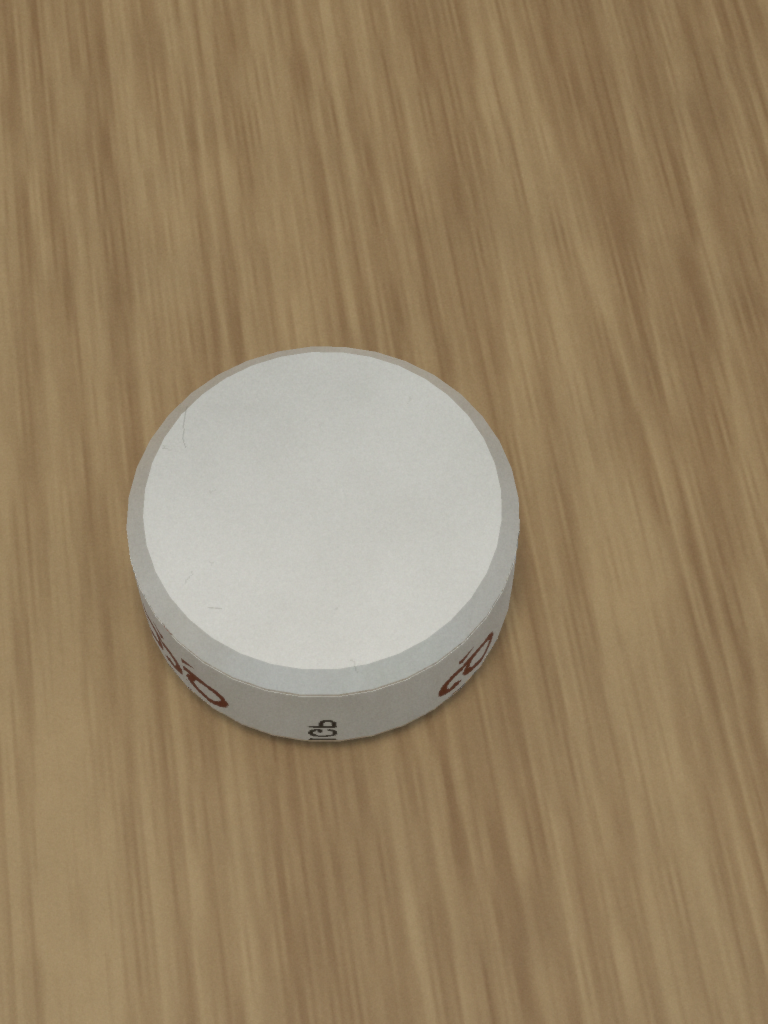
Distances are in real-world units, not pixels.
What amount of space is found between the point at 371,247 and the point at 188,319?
5.0 cm

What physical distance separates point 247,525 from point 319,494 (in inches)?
0.67

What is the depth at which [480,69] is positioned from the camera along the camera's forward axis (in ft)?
1.69

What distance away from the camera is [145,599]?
41.0 centimetres

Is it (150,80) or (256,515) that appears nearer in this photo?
(256,515)

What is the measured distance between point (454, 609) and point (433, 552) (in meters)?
0.01

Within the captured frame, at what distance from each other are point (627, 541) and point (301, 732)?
0.297 ft

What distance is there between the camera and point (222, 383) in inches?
16.85

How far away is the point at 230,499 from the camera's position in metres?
0.41

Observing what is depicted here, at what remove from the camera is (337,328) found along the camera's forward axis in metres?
0.48

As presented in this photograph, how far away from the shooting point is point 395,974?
402mm

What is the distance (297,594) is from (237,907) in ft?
0.22

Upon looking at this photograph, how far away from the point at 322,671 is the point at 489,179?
6.32 inches

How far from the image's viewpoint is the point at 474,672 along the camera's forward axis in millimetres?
429

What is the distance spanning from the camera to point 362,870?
413 mm

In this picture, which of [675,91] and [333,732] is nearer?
[333,732]

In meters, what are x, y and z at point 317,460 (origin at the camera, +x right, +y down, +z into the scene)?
(-0.014, -0.011, 0.419)

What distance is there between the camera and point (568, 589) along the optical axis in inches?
17.44

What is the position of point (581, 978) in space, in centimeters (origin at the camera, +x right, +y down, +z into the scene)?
(4.1, 9.7, 40.2)

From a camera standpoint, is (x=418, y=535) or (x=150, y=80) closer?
(x=418, y=535)

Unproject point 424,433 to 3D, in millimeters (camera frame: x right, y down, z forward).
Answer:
(9, -17, 422)
